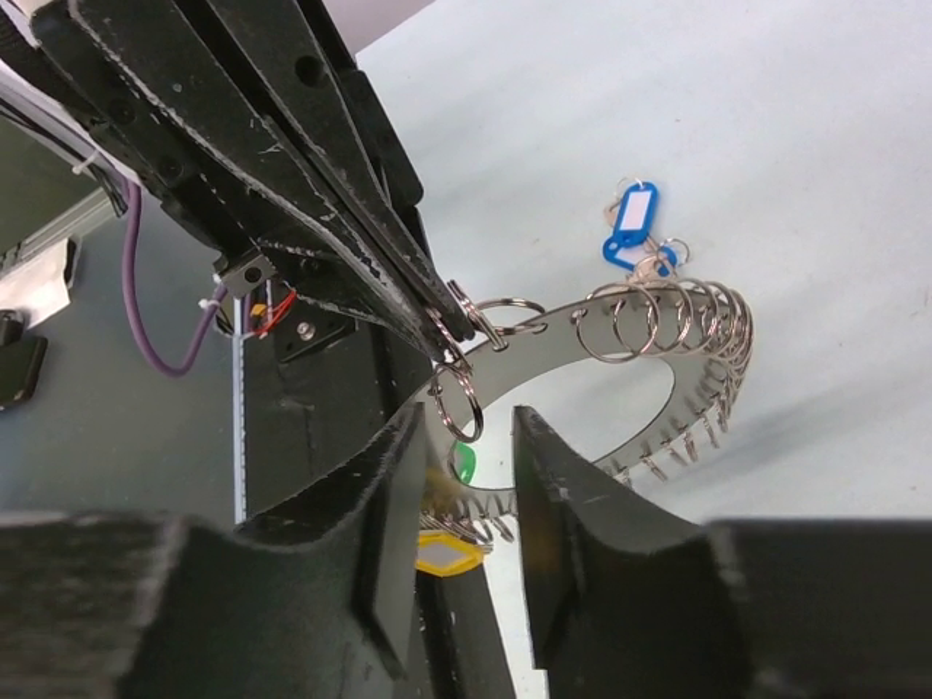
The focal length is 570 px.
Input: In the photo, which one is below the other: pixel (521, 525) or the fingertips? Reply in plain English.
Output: Pixel (521, 525) appears below the fingertips in the photo.
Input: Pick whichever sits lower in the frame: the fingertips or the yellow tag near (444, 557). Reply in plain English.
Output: The yellow tag near (444, 557) is lower in the frame.
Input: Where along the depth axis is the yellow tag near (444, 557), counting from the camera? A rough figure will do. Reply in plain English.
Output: The depth of the yellow tag near (444, 557) is 9 in.
